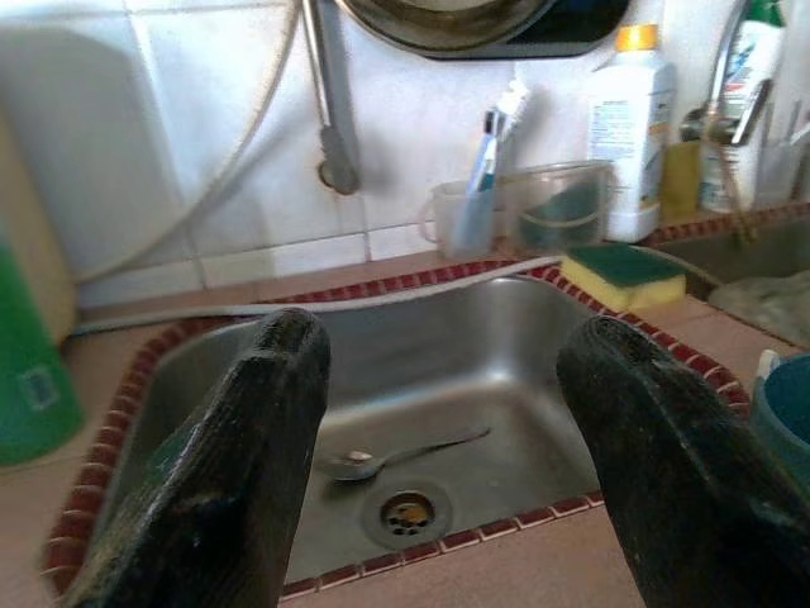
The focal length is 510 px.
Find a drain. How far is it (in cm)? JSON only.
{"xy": [409, 513], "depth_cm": 47.1}
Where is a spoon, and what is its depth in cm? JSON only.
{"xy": [356, 465], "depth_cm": 51.7}
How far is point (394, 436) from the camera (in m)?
0.556
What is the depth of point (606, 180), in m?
0.559
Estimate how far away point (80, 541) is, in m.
0.266
